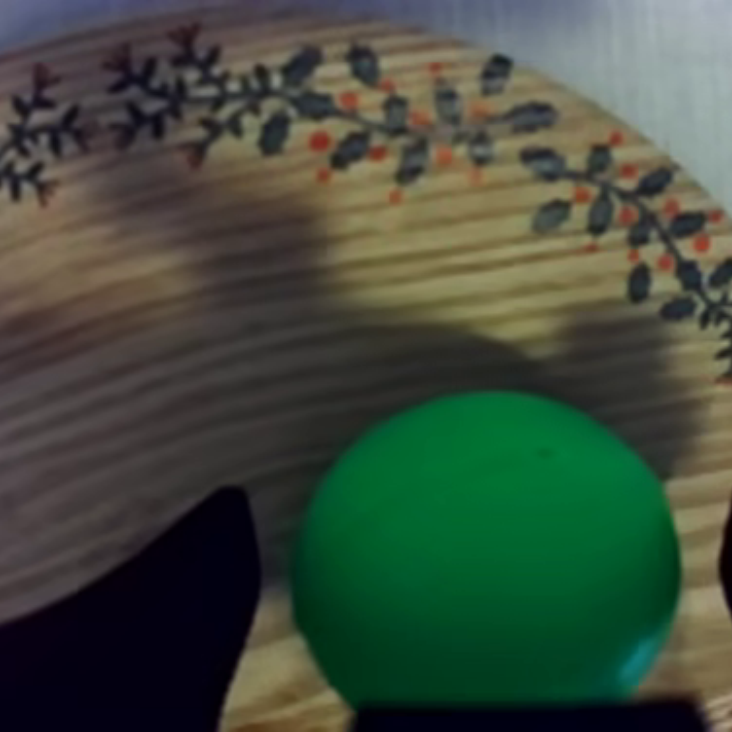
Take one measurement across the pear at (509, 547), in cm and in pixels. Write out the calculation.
Real span: about 6.2 cm
Opposite edges: (297, 552), (678, 544)
Span in the image = sqrt((678 - 297)^2 + (552 - 544)^2) = 381 px
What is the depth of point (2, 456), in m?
0.141
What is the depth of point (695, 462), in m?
0.182
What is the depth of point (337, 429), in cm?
16.0
